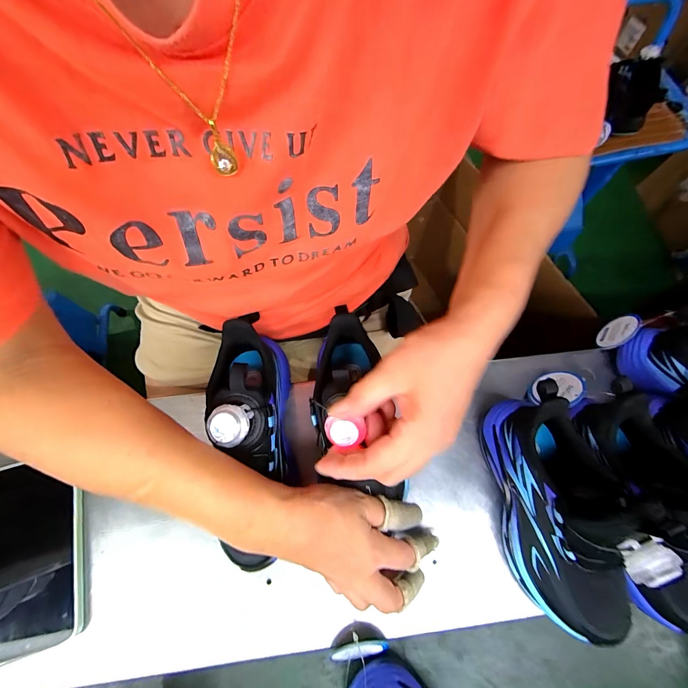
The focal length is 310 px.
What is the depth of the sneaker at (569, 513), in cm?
26.4
